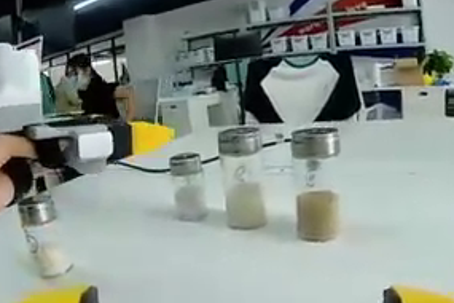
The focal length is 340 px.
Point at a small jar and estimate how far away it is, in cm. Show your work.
Pixel: (238, 142)
Edges: (239, 127), (245, 228)
Size in the image = √((245 − 239)² + (228 − 127)²) = 101 px
Real size ≈ 12.6 cm
Distance = focal length × real size / size in the image = 340 × 12.6 / 101 = 42.4 cm
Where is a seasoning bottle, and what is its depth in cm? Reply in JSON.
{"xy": [185, 166], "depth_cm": 44.6}
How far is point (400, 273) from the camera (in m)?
0.272
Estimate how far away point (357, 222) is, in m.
0.395
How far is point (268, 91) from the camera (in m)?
1.359
